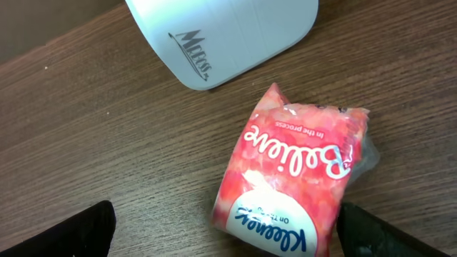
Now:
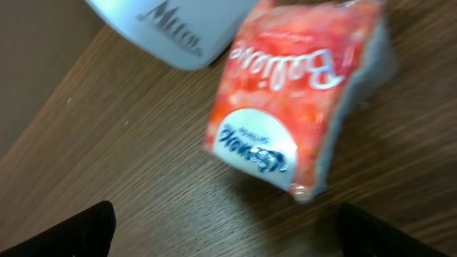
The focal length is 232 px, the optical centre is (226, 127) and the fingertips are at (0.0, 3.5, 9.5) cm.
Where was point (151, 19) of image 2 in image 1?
[179, 39]
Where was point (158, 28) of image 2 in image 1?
[183, 48]
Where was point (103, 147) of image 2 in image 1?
[73, 128]
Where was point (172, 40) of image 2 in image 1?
[190, 60]
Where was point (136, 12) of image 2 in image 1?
[168, 30]
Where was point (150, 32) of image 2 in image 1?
[174, 48]
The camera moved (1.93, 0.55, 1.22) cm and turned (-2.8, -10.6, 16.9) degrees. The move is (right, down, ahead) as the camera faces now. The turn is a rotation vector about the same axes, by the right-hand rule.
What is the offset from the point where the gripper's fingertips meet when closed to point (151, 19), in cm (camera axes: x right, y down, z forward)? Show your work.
In image 1: (179, 39)
Lens distortion: small
With the camera's turn undone = (179, 39) rotated by (2.8, 10.6, -16.9) degrees = (197, 40)
Shift in x = 197 - 151 = 46 px
Pixels from centre = 197 - 226 = -29 px
Depth = (focal length * move right - pixels from centre * move ahead) / shift = (232 * 1.93 - (-29) * 1.22) / 46 = (447.76 - (-35.38)) / 46 = 483.14 / 46 = 10.5 cm
Right of the camera = (x - centre x) * depth / focal length = (151 - 226) * 10.5 / 232 = -3.4 cm
Down from the camera = (y - centre y) * depth / focal length = (19 - 127) * 10.5 / 232 = -4.9 cm
Offset = (right, down, depth) - fingertips = (-3.4, -4.9, 10.5) - (0.0, 3.5, 9.5) = (-3.4, -8.4, 1.0) cm
Between the fingers? no
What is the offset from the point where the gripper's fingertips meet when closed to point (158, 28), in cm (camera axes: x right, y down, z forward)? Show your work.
In image 1: (183, 48)
Lens distortion: small
With the camera's turn undone = (183, 48) rotated by (2.8, 10.6, -16.9) degrees = (203, 47)
Shift in x = 203 - 158 = 45 px
Pixels from centre = 203 - 226 = -23 px
Depth = (focal length * move right - pixels from centre * move ahead) / shift = (232 * 1.93 - (-23) * 1.22) / 45 = (447.76 - (-28.06)) / 45 = 475.82 / 45 = 10.6 cm
Right of the camera = (x - centre x) * depth / focal length = (158 - 226) * 10.6 / 232 = -3.1 cm
Down from the camera = (y - centre y) * depth / focal length = (28 - 127) * 10.6 / 232 = -4.5 cm
Offset = (right, down, depth) - fingertips = (-3.1, -4.5, 10.6) - (0.0, 3.5, 9.5) = (-3.1, -8.0, 1.1) cm
Between the fingers? no
